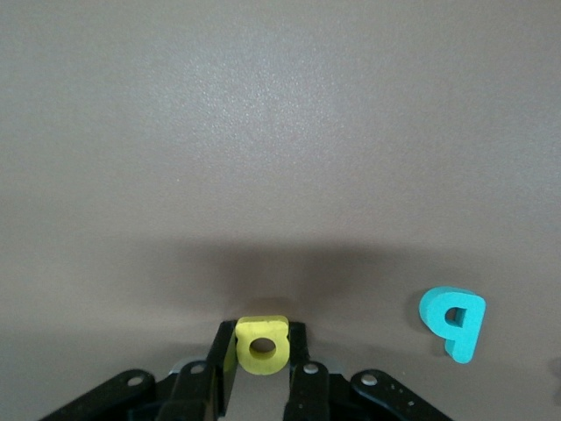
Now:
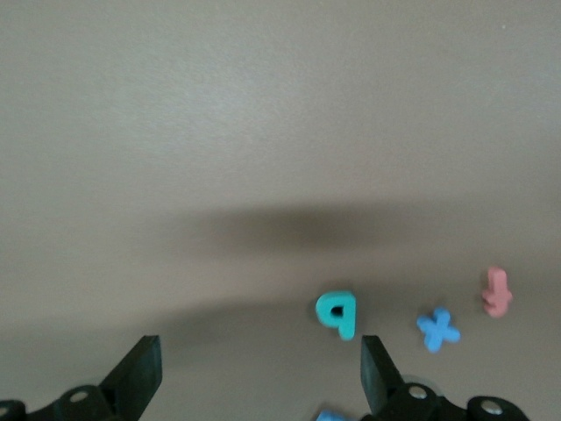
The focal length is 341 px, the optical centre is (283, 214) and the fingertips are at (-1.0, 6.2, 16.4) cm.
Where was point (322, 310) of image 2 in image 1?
[432, 310]
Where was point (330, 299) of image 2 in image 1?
[447, 295]
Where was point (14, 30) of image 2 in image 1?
out of view
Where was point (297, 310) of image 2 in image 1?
[388, 302]
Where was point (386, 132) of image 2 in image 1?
out of view
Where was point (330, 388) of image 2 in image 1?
out of view
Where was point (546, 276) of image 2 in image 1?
out of view
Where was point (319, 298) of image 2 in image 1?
[429, 291]
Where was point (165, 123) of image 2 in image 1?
out of view
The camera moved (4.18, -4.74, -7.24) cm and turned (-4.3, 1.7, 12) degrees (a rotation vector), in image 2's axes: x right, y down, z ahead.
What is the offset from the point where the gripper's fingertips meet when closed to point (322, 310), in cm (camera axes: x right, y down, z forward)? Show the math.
Match in image 1: (432, 310)
Lens distortion: small
With the camera's turn undone = (432, 310) rotated by (4.3, -1.7, -12) degrees = (432, 251)
Shift in x = 432 - 322 = 110 px
Pixels from centre = 432 - 283 = 149 px
Depth = (focal length * move right - pixels from centre * move ahead) / shift = (341 * 4.18 - 149 * (-7.24)) / 110 = (1425.38 - (-1078.76)) / 110 = 2504.14 / 110 = 22.8 cm
Right of the camera = (x - centre x) * depth / focal length = (322 - 283) * 22.8 / 341 = 2.6 cm
Down from the camera = (y - centre y) * depth / focal length = (310 - 214) * 22.8 / 341 = 6.4 cm
From the fingertips = (right, down, depth) - fingertips = (2.6, 6.4, 22.8) - (-1.0, 6.2, 16.4) = (3.6, 0.2, 6.4) cm
Between the fingers? no
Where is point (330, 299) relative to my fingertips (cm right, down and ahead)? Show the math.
Match in image 1: (447, 295)
Lens distortion: small
With the camera's turn undone = (447, 295) rotated by (4.3, -1.7, -12) degrees = (443, 234)
Shift in x = 443 - 330 = 113 px
Pixels from centre = 443 - 283 = 160 px
Depth = (focal length * move right - pixels from centre * move ahead) / shift = (341 * 4.18 - 160 * (-7.24)) / 113 = (1425.38 - (-1158.4)) / 113 = 2583.78 / 113 = 22.9 cm
Right of the camera = (x - centre x) * depth / focal length = (330 - 283) * 22.9 / 341 = 3.2 cm
Down from the camera = (y - centre y) * depth / focal length = (299 - 214) * 22.9 / 341 = 5.7 cm
From the fingertips = (right, down, depth) - fingertips = (3.2, 5.7, 22.9) - (-1.0, 6.2, 16.4) = (4.2, -0.5, 6.5) cm
Between the fingers? no
